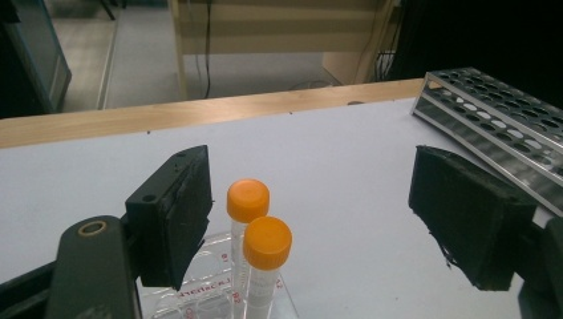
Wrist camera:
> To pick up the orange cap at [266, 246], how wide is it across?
2.0 cm
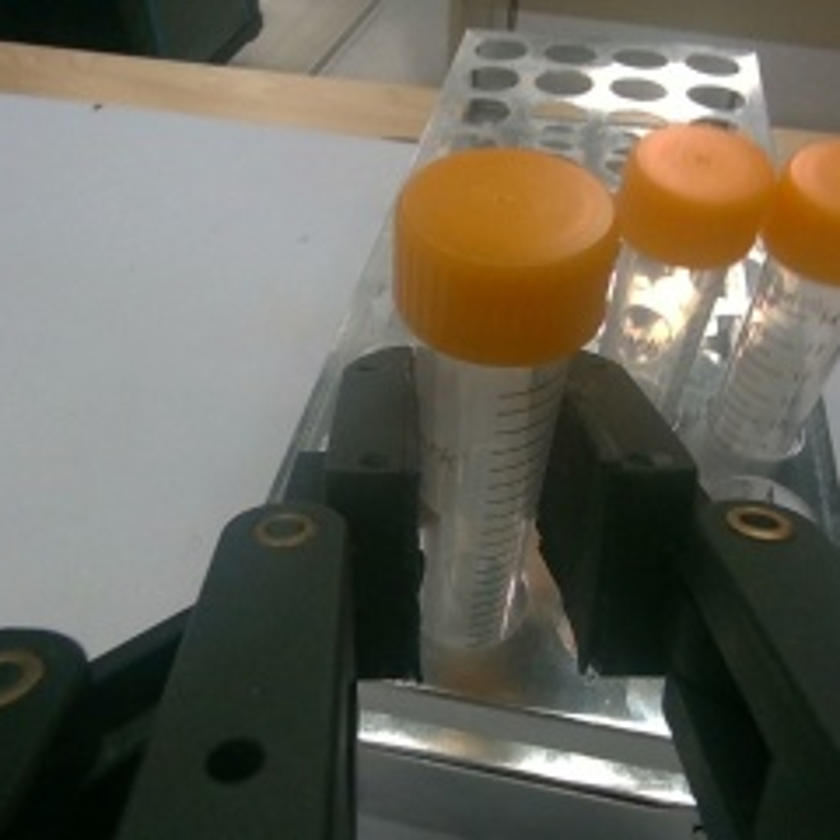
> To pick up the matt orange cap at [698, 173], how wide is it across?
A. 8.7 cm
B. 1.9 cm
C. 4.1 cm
B.
